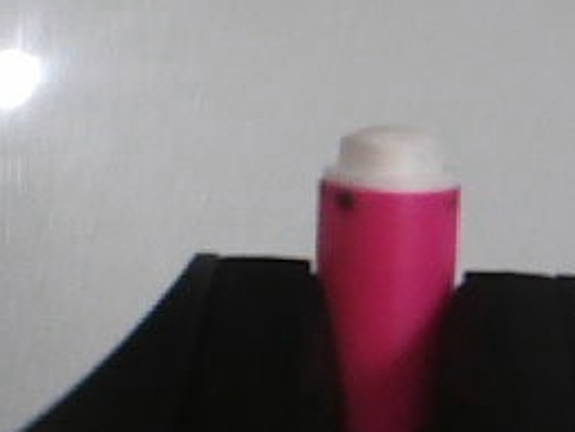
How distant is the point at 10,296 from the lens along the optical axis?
29.2 centimetres

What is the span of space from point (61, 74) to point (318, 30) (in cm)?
7.3

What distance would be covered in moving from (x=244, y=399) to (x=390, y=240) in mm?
22

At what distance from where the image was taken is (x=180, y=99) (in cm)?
30.7

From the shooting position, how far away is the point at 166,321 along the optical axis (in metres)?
0.105

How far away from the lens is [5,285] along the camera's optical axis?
0.293m

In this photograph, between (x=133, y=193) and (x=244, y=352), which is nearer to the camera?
(x=244, y=352)

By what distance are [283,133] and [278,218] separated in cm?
2.4

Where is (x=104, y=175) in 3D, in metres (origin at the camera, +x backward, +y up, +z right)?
(-0.301, 0.011, -0.049)

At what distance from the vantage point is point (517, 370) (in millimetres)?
99

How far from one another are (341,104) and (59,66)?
0.079 metres

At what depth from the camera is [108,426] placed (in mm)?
88

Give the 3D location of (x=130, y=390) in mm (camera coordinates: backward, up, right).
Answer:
(-93, -14, -13)

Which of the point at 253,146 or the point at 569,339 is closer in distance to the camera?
the point at 569,339

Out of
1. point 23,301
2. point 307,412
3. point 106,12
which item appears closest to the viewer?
point 307,412

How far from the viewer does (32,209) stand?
29.8 cm

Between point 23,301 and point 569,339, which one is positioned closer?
point 569,339

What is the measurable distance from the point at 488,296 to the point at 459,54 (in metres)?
0.211

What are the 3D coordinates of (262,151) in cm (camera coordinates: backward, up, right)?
(-30.4, 1.8, -0.7)

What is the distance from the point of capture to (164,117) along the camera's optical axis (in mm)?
306

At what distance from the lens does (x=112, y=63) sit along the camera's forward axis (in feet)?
1.016

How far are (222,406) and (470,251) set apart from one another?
0.687 ft

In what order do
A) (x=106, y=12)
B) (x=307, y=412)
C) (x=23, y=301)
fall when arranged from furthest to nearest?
(x=106, y=12) > (x=23, y=301) > (x=307, y=412)
